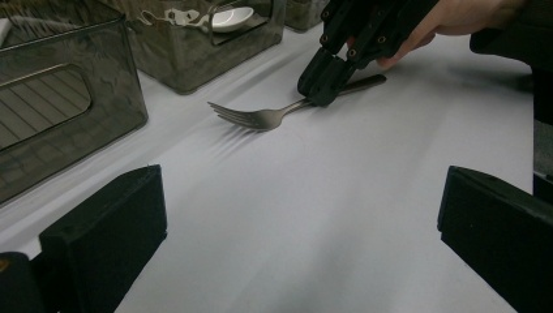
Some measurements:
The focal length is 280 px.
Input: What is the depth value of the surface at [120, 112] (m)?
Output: 0.188 metres.
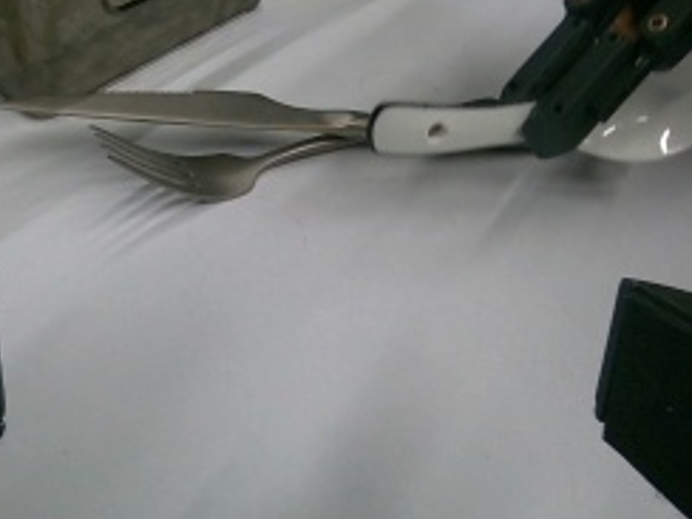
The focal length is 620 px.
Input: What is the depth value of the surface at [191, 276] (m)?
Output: 0.187 metres.
